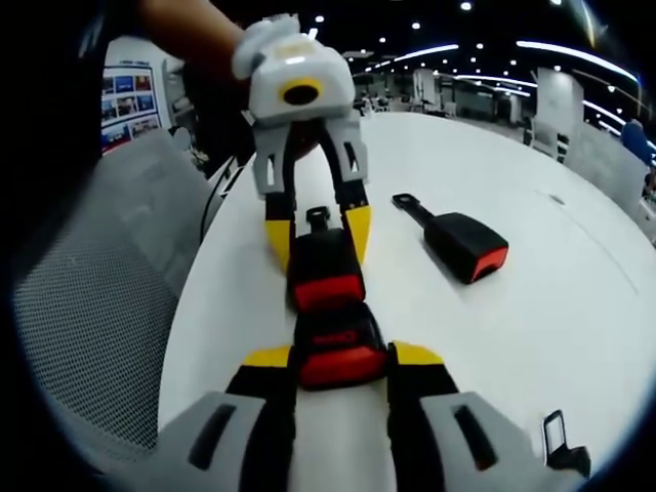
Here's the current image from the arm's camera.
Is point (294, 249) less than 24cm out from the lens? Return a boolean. True
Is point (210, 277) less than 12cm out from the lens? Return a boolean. False
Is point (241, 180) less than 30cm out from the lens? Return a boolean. False
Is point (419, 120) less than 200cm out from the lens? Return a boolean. True
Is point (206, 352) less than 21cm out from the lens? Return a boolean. True
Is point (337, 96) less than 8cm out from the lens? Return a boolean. False
